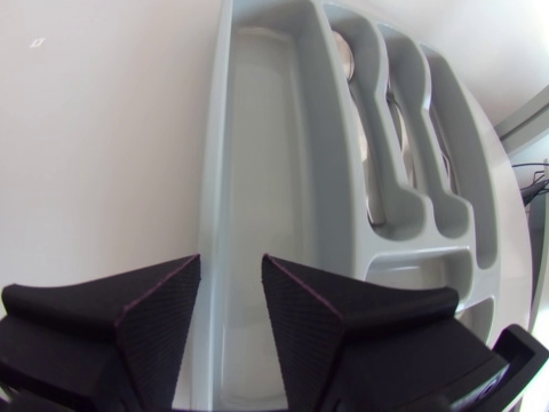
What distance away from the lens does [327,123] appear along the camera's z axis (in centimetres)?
16.8

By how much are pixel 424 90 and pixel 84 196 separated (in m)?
0.315

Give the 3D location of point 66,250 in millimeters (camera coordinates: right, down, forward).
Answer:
(-136, 32, 131)

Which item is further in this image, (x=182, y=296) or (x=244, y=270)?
(x=244, y=270)

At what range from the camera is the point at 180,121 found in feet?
0.586

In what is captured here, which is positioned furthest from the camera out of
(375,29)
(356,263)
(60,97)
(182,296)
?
(375,29)

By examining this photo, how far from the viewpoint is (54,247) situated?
12.8cm

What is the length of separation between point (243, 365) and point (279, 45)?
272 millimetres

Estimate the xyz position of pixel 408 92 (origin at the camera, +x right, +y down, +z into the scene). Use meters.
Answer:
(0.144, -0.113, 0.226)

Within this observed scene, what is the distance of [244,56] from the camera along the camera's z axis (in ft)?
0.682

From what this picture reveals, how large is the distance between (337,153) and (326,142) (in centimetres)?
1.7

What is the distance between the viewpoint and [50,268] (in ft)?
0.405

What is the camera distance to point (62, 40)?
0.547 feet

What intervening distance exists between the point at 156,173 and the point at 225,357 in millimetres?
132

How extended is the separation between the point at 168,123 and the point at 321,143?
11.3 centimetres

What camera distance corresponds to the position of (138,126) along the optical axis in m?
0.168

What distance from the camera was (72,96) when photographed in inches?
6.20

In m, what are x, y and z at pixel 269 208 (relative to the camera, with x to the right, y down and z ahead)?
(-0.003, 0.002, 0.175)

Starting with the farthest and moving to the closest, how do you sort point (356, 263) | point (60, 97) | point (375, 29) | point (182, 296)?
point (375, 29), point (60, 97), point (356, 263), point (182, 296)

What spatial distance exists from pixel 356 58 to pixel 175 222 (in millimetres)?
224

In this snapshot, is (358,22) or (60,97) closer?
(60,97)

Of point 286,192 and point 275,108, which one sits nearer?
point 286,192

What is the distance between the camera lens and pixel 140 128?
0.168 metres
